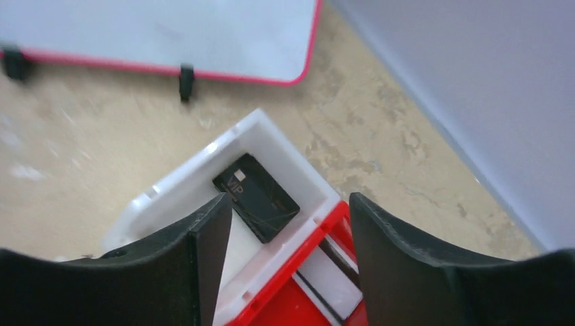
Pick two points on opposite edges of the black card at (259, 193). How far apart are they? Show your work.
Actual size ≈ 5.6 cm
Endpoints: (237, 213), (275, 180)
Apparent size = √((275 - 237)² + (213 - 180)²) = 50 px
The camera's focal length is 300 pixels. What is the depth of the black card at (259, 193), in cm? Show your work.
Depth = focal length · actual size / apparent size = 300 · 5.6 / 50 = 33.6 cm
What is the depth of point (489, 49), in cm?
38.2
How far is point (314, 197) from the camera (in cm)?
29.9
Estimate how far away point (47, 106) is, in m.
0.299
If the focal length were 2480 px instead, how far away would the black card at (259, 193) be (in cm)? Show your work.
Depth = focal length · actual size / apparent size = 2480 · 5.6 / 50 = 277.8 cm
